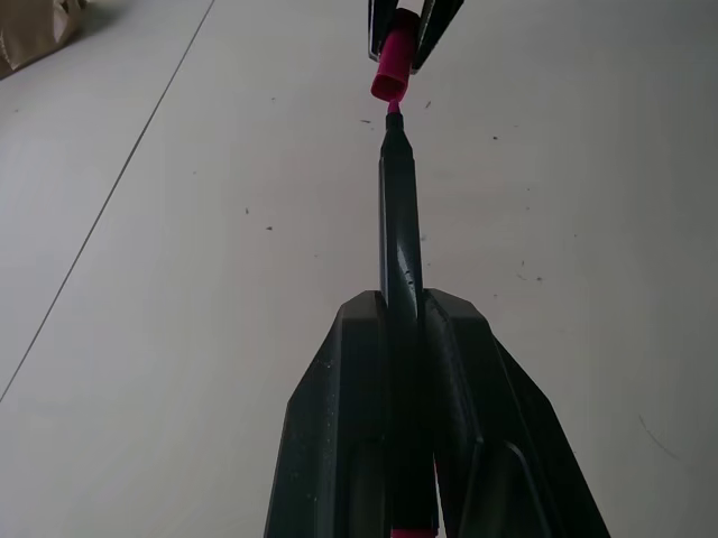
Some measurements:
Q: Which is further off, the marker near column 401, row 240 or point column 448, row 327?
A: marker near column 401, row 240
Q: Depth estimate for the cap near column 392, row 67, please. Report lengths in metres. Digits only.
A: 0.114
Q: i need the depth for point column 696, row 475
Report lengths in metres. Digits only.
A: 0.126
Q: closer to camera: point column 175, row 77 or point column 123, row 503?
A: point column 123, row 503
Q: point column 81, row 359 further from lens than point column 187, row 96
A: no
Q: Checking: how far is point column 95, row 211 from my camera right now (metres)? Digits only.
A: 0.254
